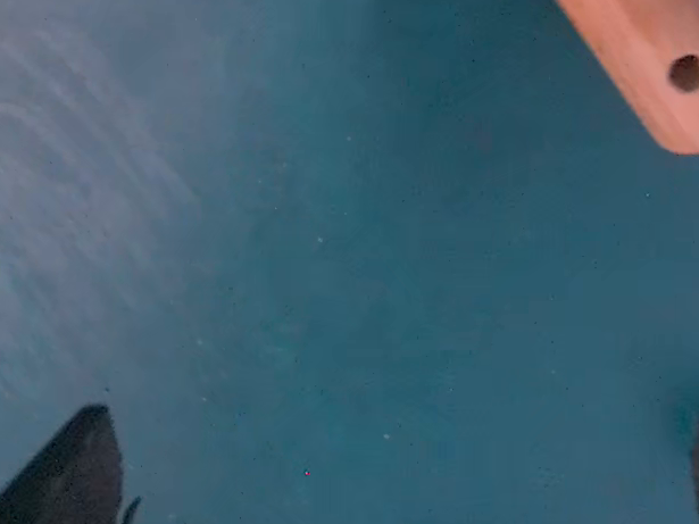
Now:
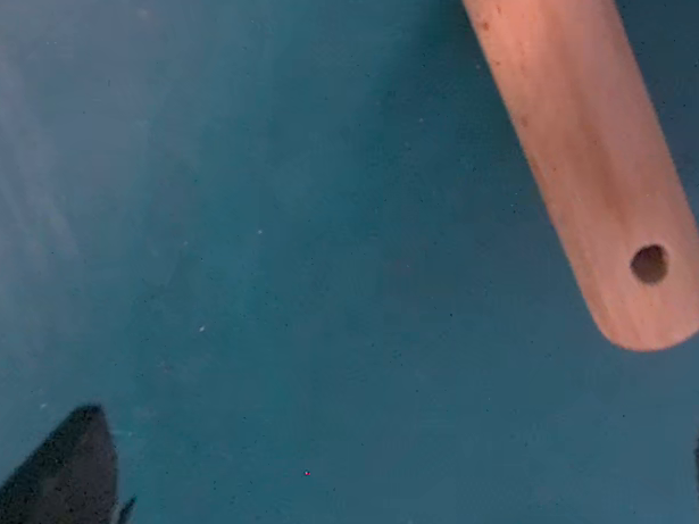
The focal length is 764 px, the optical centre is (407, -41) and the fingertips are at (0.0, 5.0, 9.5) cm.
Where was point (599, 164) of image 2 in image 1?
out of view
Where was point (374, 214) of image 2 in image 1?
[445, 94]
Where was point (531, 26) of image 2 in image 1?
out of view
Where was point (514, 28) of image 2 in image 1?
out of view
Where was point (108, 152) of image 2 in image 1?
[195, 101]
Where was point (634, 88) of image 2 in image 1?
out of view
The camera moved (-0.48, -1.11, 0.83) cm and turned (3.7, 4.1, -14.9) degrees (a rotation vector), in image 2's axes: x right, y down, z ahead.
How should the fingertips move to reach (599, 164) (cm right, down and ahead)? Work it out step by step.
Match in image 1: out of view, so can't triangulate
Estimated depth ≈ 12.3 cm
Right of the camera ≈ 3.1 cm
Down from the camera ≈ 3.1 cm
Offset = (right, down, depth) − fingertips = (3.1, 3.1, 12.3) − (0.0, 5.0, 9.5) = (3.1, -1.9, 2.8) cm
Between the fingers? no
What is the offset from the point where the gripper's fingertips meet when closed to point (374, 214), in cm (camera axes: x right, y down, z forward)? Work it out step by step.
Match in image 1: (445, 94)
Lens distortion: small, but non-square pixels can throw off triangulation
Estimated depth ≈ 16.4 cm
Right of the camera ≈ -0.7 cm
Down from the camera ≈ 5.1 cm
Offset = (right, down, depth) − fingertips = (-0.7, 5.1, 16.4) − (0.0, 5.0, 9.5) = (-0.7, 0.1, 6.9) cm
Between the fingers? no
